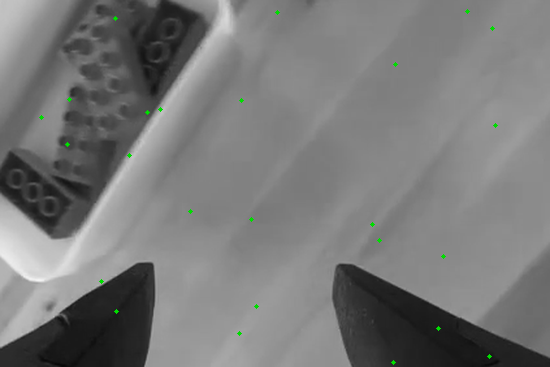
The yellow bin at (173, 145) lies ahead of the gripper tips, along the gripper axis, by 156 mm.
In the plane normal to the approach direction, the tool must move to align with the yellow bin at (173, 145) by 35 mm left and 7 mm up.
